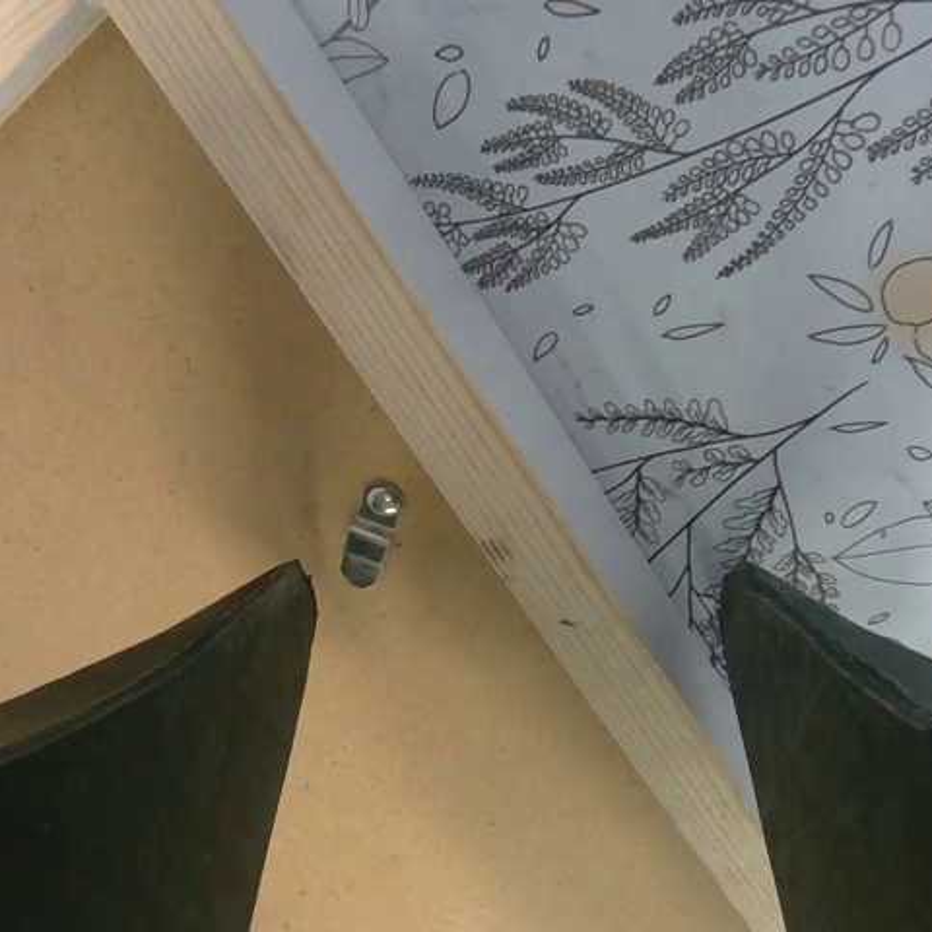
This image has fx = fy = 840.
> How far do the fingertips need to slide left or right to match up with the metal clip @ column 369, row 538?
Best guess: 1.0in left.
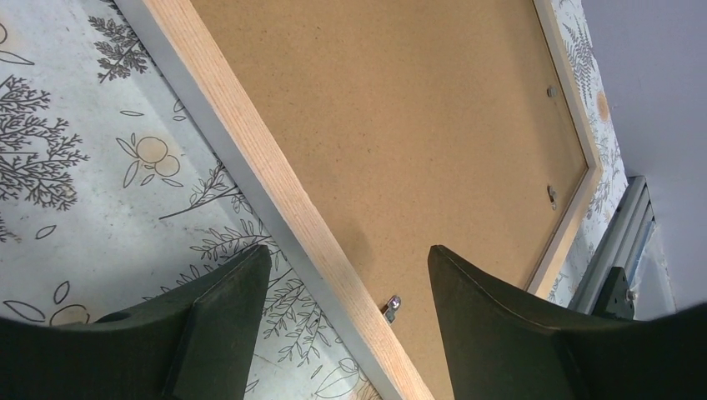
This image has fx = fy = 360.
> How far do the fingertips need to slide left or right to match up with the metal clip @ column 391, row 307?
Best guess: 0.8in right.
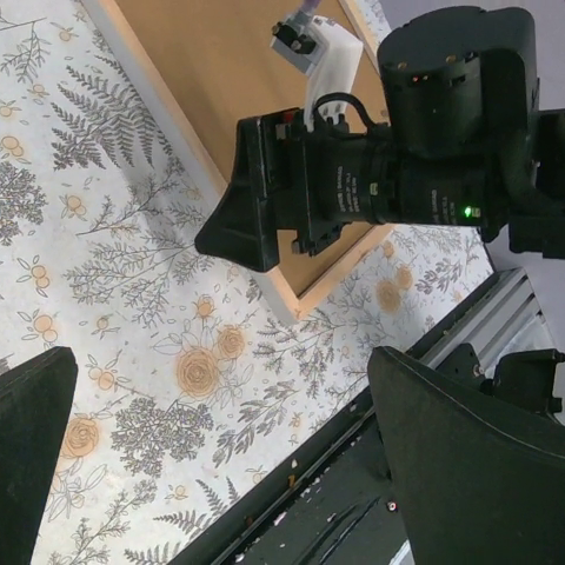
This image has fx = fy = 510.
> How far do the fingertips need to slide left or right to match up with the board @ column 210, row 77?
Best guess: 0.7in left.
